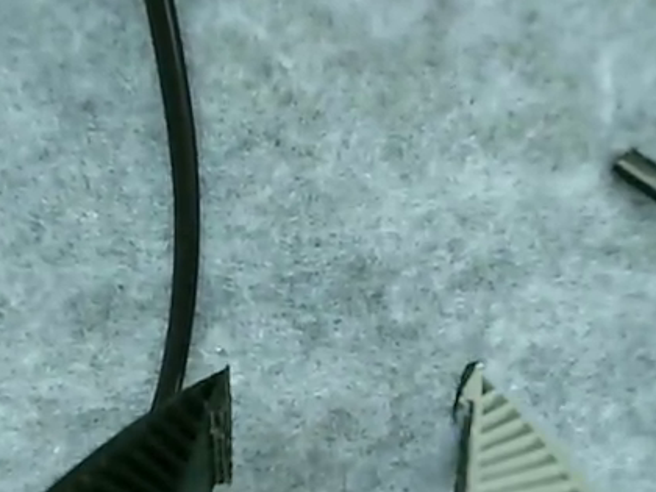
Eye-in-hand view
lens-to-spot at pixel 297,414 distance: 14 centimeters
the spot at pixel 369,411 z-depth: 14 centimeters
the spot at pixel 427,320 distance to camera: 14 centimeters
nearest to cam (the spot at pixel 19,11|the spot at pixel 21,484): the spot at pixel 19,11
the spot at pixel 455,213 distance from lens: 13 centimeters
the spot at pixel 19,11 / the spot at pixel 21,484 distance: 9 centimeters
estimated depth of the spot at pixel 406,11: 12 centimeters
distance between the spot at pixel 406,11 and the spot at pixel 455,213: 4 centimeters
